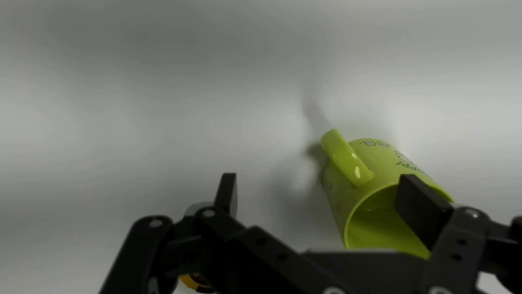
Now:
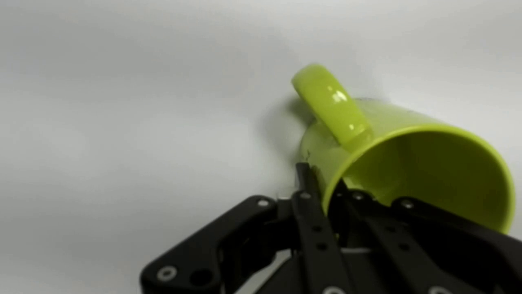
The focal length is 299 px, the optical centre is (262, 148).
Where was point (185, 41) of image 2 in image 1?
out of view
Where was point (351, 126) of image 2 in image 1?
moved
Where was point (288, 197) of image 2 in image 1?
on the gripper
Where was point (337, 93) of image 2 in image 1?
moved
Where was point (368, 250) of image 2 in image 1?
on the gripper
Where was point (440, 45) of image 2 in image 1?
out of view
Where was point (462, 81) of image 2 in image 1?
out of view
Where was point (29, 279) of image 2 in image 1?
out of view
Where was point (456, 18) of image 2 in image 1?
out of view
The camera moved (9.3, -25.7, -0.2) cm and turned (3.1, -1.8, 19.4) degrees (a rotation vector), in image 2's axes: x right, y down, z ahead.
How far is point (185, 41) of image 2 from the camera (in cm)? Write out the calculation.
Match in image 1: out of view, so can't triangulate
Estimated depth ≈ 19.6 cm
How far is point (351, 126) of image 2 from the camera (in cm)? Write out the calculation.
Match in image 1: it moved, so can't triangulate
Estimated depth ≈ 13.6 cm
